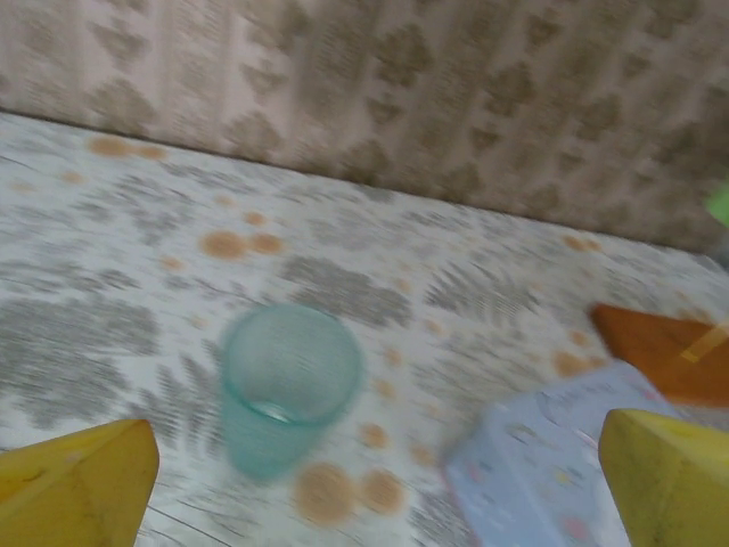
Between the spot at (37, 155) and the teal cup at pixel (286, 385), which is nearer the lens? The teal cup at pixel (286, 385)
